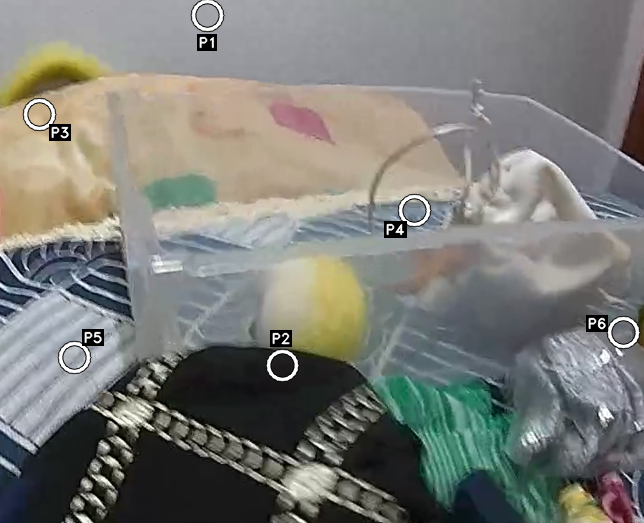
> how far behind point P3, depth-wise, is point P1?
74.5 cm.
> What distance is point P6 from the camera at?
23.8 cm.
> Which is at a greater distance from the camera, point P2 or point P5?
Point P5.
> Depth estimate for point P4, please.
34.0 cm.
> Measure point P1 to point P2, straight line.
147.9 cm.
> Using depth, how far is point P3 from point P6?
69.8 cm.
